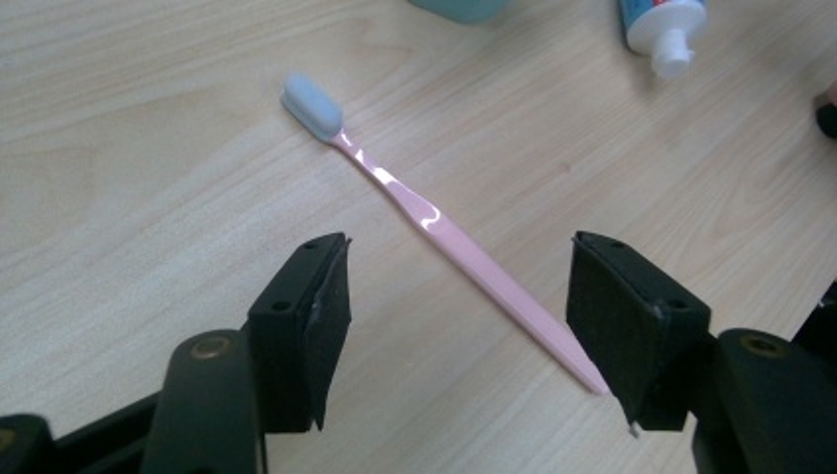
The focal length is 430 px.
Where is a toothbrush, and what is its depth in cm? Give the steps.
Position in the image: (435, 220)
Endpoints: (285, 81), (609, 394)
Apparent span = sqrt((609 - 285)^2 + (394 - 81)^2) = 450 px
Real span: about 19.0 cm
Distance = focal length * real span / apparent span = 430 * 19.0 / 450 = 18.2 cm
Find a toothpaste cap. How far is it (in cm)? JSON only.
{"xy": [672, 56], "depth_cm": 22.0}
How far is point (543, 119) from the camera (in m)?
0.216
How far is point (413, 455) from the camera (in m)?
0.159
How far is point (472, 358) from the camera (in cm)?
17.5
